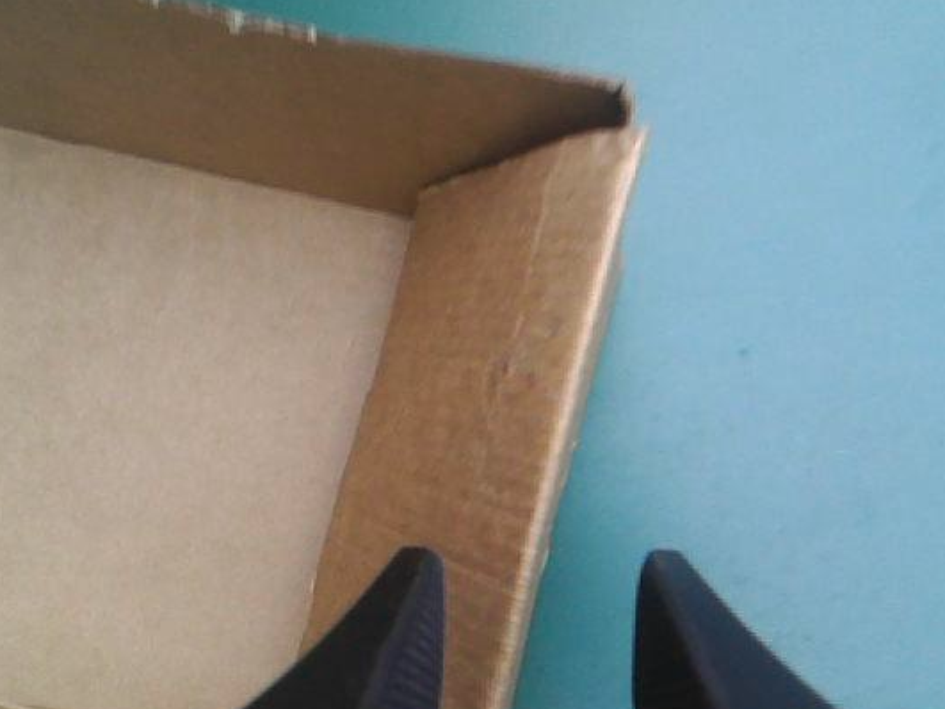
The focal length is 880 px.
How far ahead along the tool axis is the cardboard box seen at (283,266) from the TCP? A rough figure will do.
0.17 m in the pointing direction.
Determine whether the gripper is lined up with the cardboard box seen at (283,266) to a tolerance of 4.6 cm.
no
